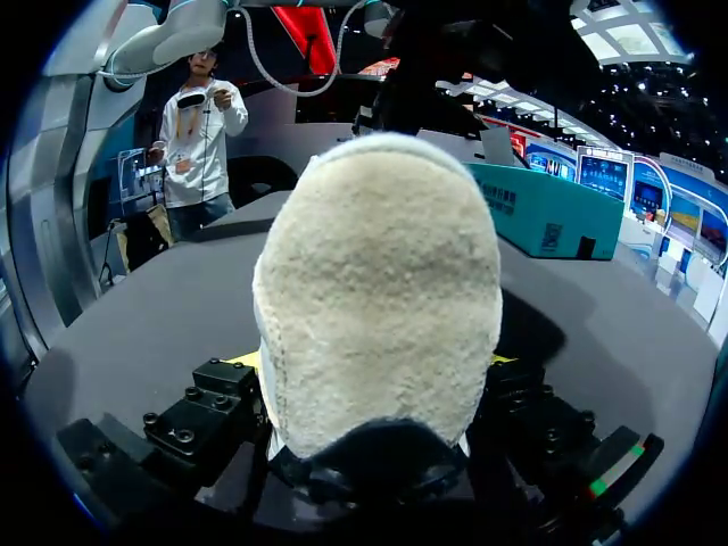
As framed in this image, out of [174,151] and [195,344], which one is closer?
[195,344]

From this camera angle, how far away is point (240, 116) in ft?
3.055

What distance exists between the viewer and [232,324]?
17.0 cm

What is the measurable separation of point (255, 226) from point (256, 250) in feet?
0.423

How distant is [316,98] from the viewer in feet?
6.934

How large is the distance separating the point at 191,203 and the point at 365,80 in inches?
84.45

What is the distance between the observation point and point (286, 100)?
2.078m

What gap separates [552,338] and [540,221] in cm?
23.0

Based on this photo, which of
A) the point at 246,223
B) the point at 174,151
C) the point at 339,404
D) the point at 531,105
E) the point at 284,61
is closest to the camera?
the point at 339,404

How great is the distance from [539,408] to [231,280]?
27.7cm

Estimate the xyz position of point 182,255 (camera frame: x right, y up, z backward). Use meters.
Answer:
(-0.284, 0.010, -0.288)

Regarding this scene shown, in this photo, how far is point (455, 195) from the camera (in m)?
0.055

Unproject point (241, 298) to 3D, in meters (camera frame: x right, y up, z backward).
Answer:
(-0.121, -0.035, -0.205)

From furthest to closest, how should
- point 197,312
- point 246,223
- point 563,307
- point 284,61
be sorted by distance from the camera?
point 284,61 > point 246,223 > point 563,307 > point 197,312

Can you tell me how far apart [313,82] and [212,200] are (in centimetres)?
198.9

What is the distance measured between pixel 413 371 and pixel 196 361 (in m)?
0.158

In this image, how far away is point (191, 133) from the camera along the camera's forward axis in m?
0.840

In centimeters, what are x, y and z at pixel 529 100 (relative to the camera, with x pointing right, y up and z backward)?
(401.8, 403.7, -402.5)

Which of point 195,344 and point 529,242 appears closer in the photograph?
point 195,344

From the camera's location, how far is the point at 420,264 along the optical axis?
54 millimetres

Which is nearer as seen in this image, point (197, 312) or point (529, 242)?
point (197, 312)

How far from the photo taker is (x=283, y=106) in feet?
6.872

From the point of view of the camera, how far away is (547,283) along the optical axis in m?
0.253
